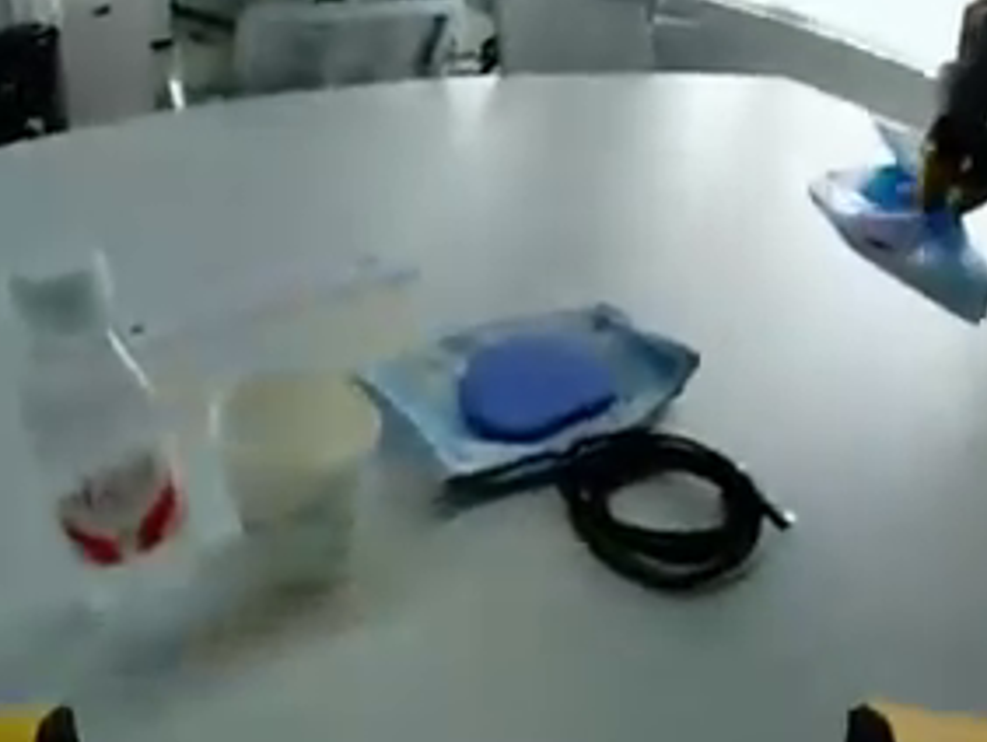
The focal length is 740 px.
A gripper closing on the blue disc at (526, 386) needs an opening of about 9.5 cm.
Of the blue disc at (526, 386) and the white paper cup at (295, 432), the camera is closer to the white paper cup.
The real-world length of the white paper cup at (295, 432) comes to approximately 9.9 cm.
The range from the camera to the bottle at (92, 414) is 22.4 cm.
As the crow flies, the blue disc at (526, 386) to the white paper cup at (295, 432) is 16.2 cm.
